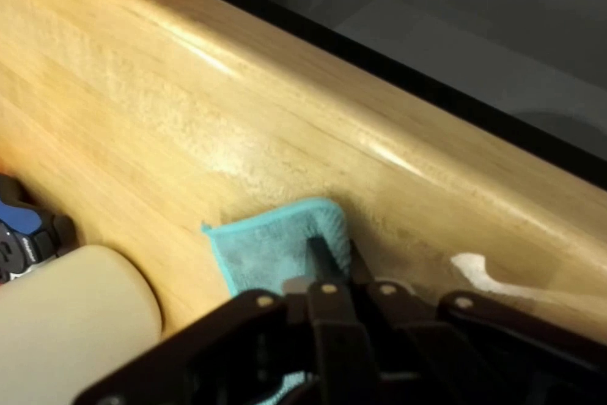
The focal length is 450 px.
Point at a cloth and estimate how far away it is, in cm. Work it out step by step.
Location: (259, 245)
Edge pixels: (271, 211), (289, 278)
Apparent size = √((289 - 271)² + (278 - 211)²) = 69 px
True size ≈ 2.8 cm
Distance = focal length × true size / apparent size = 450 × 2.8 / 69 = 18.3 cm
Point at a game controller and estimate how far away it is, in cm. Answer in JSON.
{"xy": [25, 234], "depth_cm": 28.5}
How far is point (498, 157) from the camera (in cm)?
13.9
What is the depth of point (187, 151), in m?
0.204
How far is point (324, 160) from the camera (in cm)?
15.9
